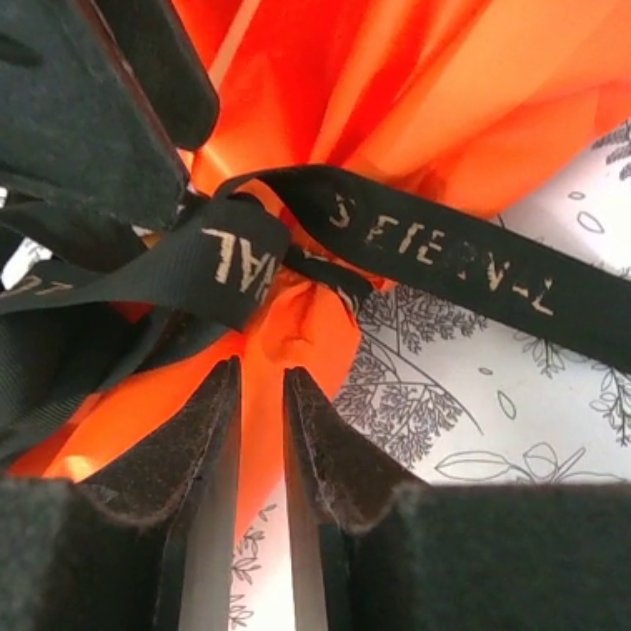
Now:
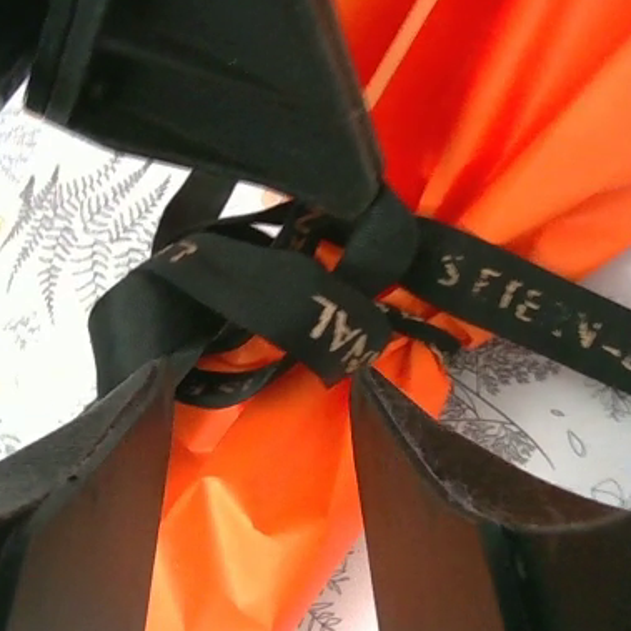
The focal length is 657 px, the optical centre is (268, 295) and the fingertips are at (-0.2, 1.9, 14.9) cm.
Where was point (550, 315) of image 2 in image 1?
[455, 256]
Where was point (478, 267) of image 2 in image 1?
[374, 214]
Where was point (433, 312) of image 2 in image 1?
[333, 256]
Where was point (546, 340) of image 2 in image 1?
[452, 284]
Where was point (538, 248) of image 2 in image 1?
[443, 183]
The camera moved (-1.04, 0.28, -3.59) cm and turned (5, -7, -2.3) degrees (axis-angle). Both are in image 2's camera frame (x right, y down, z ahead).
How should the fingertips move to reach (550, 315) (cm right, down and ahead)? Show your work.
Same point in image 1: (455, 256)
Lens distortion: small
Without the rotation = (455, 256) rotated by (-5, 7, 2.3) degrees = (545, 323)
Shift in y = 323 - 315 = 8 px, too small to triangulate
Depth by eye ~ 20.0 cm
Right of the camera = (x - centre x) * depth / focal length = (550 - 268) * 20.0 / 657 = 8.6 cm
Down from the camera = (y - centre y) * depth / focal length = (315 - 295) * 20.0 / 657 = 0.6 cm
Offset = (right, down, depth) - fingertips = (8.6, 0.6, 20.0) - (-0.2, 1.9, 14.9) = (8.8, -1.3, 5.1) cm
Between the fingers? no
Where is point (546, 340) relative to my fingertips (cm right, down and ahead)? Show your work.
Same point in image 1: (452, 284)
Lens distortion: too large to triangulate
Depth by eye ~ 20.2 cm
Right of the camera = (x - centre x) * depth / focal length = (546 - 268) * 20.2 / 657 = 8.5 cm
Down from the camera = (y - centre y) * depth / focal length = (340 - 295) * 20.2 / 657 = 1.4 cm
Offset = (right, down, depth) - fingertips = (8.5, 1.4, 20.2) - (-0.2, 1.9, 14.9) = (8.7, -0.5, 5.3) cm
Between the fingers? no
